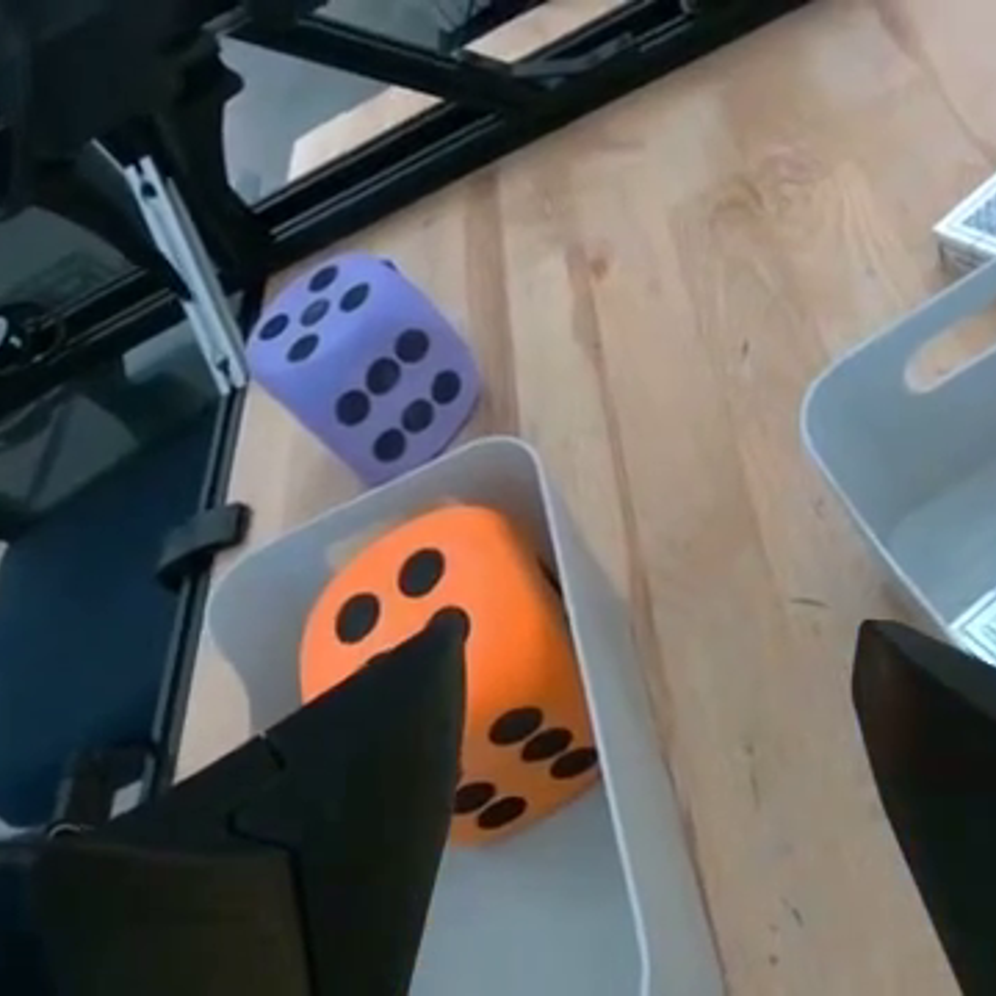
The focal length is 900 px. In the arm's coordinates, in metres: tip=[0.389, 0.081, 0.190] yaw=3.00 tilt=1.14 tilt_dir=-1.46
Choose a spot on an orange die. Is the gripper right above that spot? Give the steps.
Orange die: pixel (452, 563)
Going straight down, the gripper lands at: (938, 987)
Gap right in the image ≈ -0.098 m
Gap up in the image ≈ 0.106 m
Image right, in the arm's axes = (cos(yaw), sin(yaw)) = (cos(3.00), sin(3.00)) = (-0.990, 0.141)
Image up, in the arm's axes = (-sin(yaw), cos(yaw)) = (-0.141, -0.990)
Move = gap right × image right + gap up × image up = -0.098 × (-0.990, 0.141) + 0.106 × (-0.141, -0.990) = (0.082, -0.119) m
New position = tip + move = (0.389, 0.081) + (0.082, -0.119) = (0.471, -0.038) m
Distance to move = √(0.082² + (-0.119)²) = 0.145 m
Lined up (within 0.02 m)? 0.145 ≥ 0.02, so no
